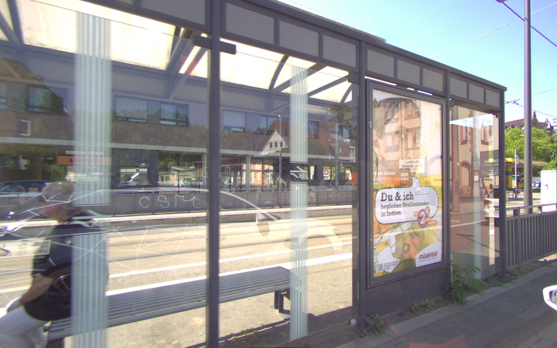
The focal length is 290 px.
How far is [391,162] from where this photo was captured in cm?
285

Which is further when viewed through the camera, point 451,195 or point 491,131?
point 491,131

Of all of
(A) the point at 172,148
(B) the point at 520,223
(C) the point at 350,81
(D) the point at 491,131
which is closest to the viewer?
(C) the point at 350,81

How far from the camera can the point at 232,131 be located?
78.0 ft

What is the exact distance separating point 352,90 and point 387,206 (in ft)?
3.74

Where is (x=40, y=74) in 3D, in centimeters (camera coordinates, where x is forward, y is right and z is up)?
(281, -236, 96)

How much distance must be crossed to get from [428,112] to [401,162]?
74 cm

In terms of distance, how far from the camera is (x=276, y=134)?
85.0ft

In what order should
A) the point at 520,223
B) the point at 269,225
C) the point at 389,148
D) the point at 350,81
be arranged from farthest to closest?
the point at 269,225 > the point at 520,223 > the point at 389,148 > the point at 350,81

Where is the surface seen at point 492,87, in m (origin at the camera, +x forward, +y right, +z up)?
(4.00, 2.96, 1.19)

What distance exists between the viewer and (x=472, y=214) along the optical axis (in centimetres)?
370

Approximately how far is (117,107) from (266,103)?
2604 mm

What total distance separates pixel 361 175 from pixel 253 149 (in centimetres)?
2239

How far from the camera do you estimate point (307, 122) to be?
235 centimetres

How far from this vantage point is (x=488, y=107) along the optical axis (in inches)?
162

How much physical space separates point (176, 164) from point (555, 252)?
22.9m

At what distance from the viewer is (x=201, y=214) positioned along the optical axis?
35.2 feet

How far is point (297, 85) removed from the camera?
7.52ft

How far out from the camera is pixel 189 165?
2412cm

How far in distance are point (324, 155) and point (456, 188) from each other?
82.3ft

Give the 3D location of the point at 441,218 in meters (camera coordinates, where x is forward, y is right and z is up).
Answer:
(3.21, 1.81, -0.46)

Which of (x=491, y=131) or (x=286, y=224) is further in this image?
(x=286, y=224)

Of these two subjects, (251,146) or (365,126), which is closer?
(365,126)
